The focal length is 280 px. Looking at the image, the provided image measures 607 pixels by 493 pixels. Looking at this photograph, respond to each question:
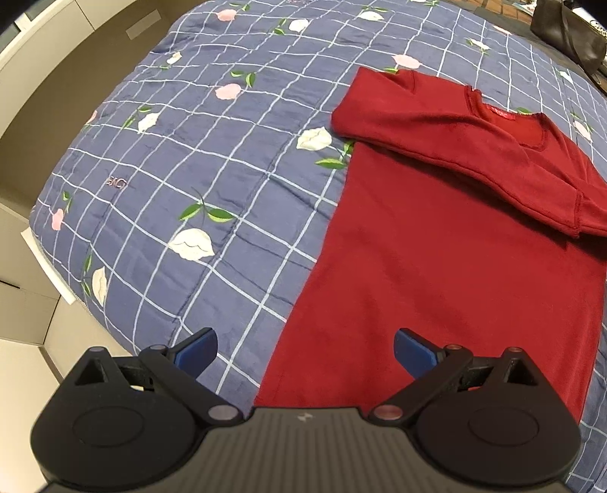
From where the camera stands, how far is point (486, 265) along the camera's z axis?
25.3 centimetres

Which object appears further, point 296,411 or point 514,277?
point 514,277

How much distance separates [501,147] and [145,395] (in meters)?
0.403

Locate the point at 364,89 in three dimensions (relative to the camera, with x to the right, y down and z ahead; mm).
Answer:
(81, -244, 335)

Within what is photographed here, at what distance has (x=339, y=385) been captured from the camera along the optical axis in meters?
0.237

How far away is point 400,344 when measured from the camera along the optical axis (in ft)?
0.420

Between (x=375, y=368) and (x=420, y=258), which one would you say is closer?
(x=375, y=368)

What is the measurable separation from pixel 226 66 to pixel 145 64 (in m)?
0.287

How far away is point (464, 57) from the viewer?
35.8cm

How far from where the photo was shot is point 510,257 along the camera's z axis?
25.1cm

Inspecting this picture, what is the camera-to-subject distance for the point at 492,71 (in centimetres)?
34.3

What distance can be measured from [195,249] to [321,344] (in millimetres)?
175

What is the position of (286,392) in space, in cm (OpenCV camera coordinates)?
(-1.8, 11.9, 24.0)

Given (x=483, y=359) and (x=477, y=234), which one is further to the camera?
(x=477, y=234)

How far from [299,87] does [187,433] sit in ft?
1.466

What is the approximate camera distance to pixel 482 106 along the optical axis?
319 mm

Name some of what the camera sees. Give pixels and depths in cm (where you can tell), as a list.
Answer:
- black handbag [565,34]
- blue flowered bedspread [213,151]: 34.6 cm

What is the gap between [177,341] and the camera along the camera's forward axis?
0.276 meters
